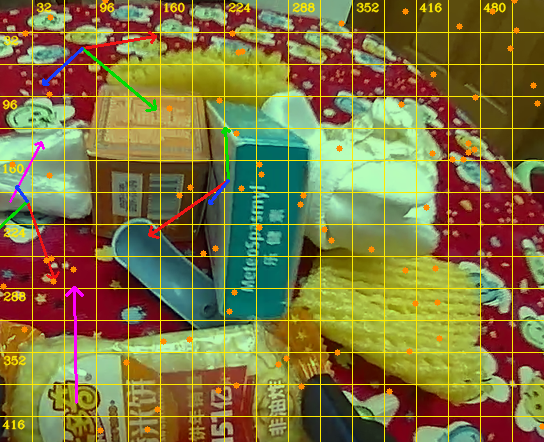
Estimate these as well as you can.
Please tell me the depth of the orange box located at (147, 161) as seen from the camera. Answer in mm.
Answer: around 141 mm
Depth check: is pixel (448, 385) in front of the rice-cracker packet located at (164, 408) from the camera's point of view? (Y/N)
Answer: N
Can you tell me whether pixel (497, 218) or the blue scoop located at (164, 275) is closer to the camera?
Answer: the blue scoop located at (164, 275)
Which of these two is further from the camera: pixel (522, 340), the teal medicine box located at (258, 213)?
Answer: pixel (522, 340)
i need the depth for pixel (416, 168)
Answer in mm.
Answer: around 148 mm
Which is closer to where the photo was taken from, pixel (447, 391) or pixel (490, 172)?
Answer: pixel (447, 391)
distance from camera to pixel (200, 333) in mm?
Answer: around 110 mm
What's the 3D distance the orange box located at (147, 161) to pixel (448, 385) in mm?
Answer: around 132 mm
